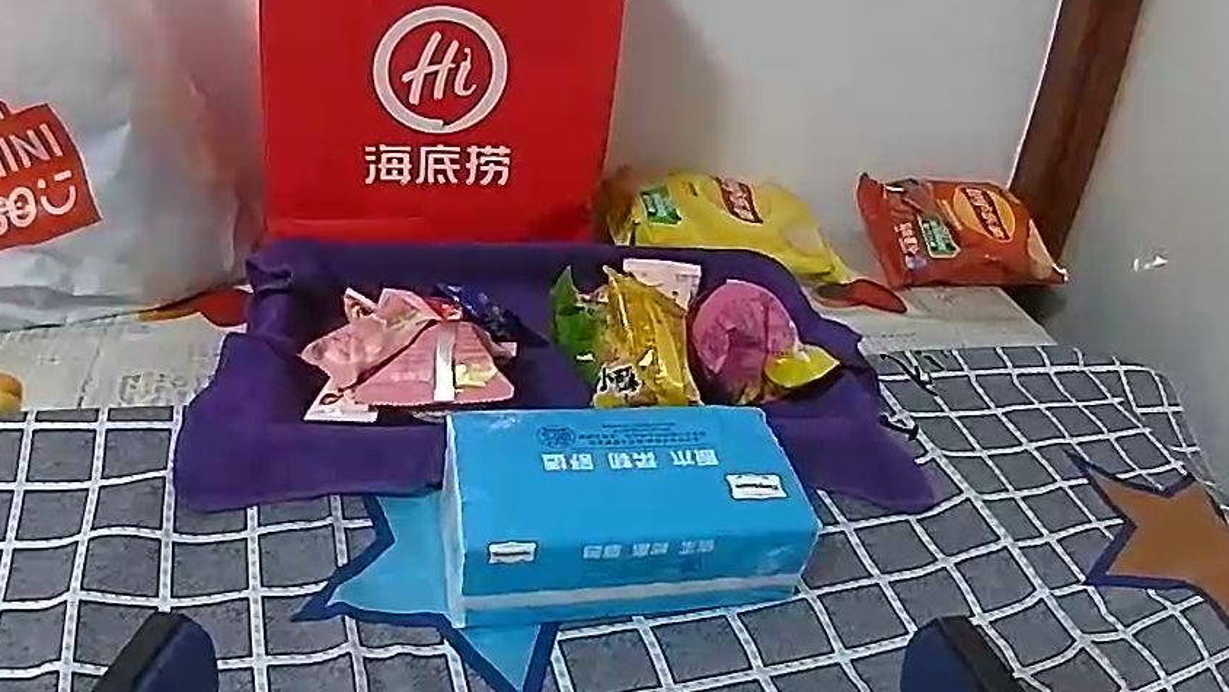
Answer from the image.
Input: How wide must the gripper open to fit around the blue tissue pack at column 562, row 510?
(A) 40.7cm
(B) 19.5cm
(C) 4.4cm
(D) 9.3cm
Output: D
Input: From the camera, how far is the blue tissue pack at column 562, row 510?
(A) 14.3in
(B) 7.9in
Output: A
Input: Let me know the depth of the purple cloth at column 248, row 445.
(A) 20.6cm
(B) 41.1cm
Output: B
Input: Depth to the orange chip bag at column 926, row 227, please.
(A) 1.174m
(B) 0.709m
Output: B
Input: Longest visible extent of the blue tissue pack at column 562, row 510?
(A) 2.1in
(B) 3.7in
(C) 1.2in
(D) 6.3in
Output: D
